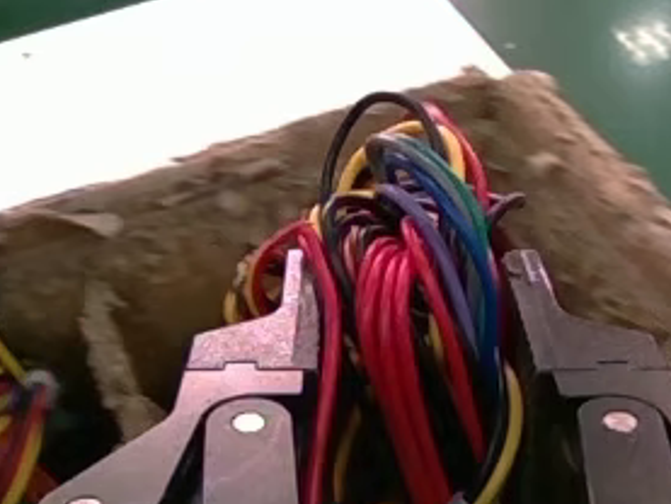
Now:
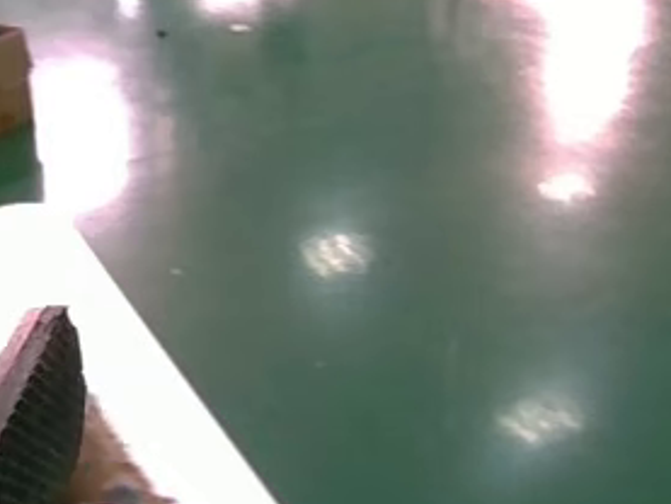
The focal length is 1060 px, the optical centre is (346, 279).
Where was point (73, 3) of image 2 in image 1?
out of view
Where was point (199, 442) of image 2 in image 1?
hidden
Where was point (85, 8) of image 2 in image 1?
out of view
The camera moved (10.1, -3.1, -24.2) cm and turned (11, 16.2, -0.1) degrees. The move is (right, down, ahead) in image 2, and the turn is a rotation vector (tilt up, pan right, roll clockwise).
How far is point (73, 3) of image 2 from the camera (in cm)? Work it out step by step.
In image 1: out of view, so can't triangulate
Depth ≈ 424.9 cm
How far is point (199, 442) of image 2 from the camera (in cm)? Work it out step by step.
In image 1: hidden, so can't triangulate
Depth ≈ 85.4 cm
